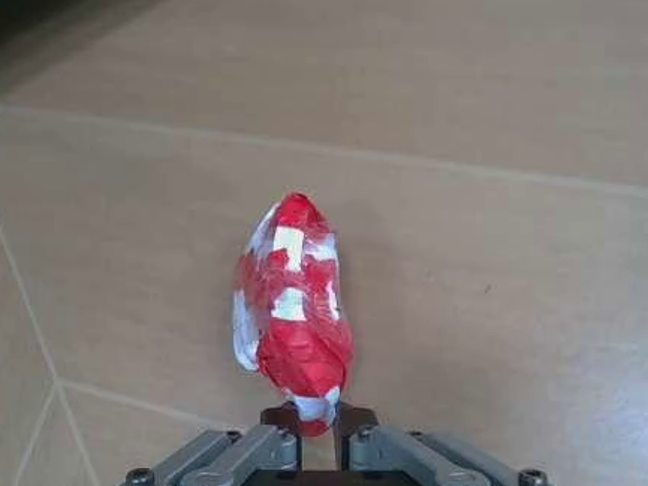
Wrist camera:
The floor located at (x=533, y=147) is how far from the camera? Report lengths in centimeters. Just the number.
28.6

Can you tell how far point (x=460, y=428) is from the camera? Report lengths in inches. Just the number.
9.1

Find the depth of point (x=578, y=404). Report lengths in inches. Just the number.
9.1

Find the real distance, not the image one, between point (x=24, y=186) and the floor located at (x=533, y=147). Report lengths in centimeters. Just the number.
26.2

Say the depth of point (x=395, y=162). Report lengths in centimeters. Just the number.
29.1

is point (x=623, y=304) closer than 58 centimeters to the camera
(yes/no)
Yes

